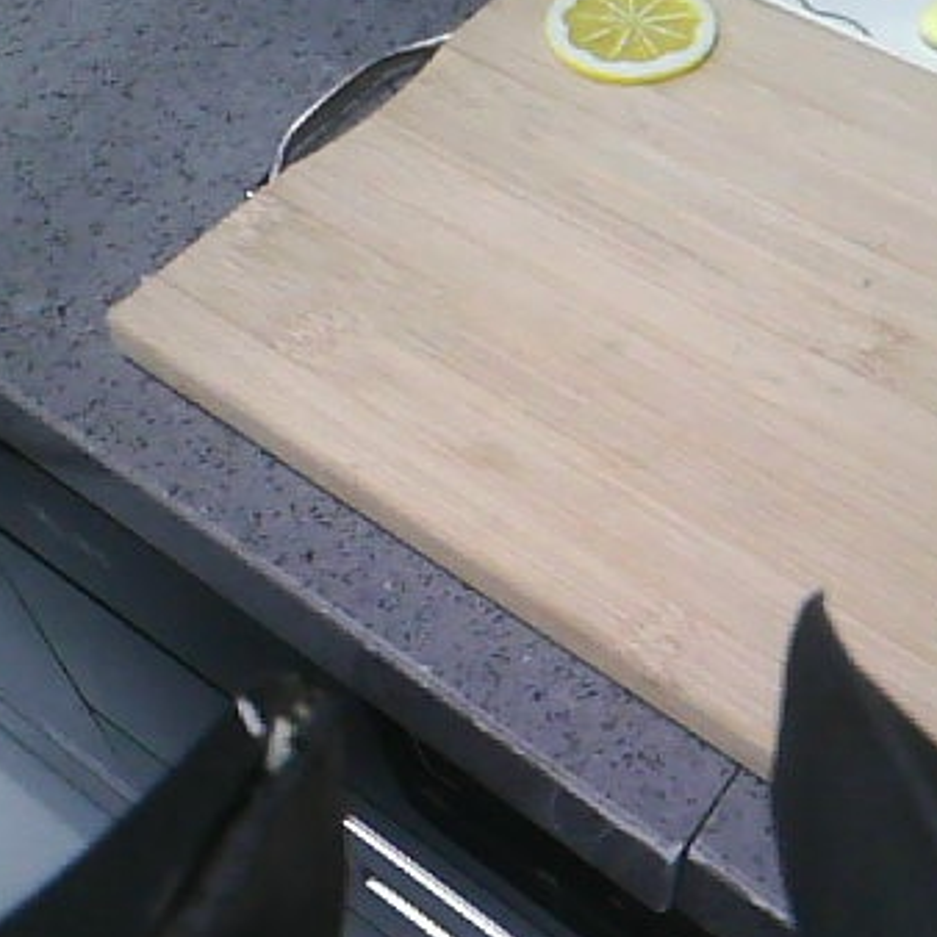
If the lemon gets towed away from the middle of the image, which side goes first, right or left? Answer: right
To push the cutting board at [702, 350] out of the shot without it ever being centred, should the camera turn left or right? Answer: left
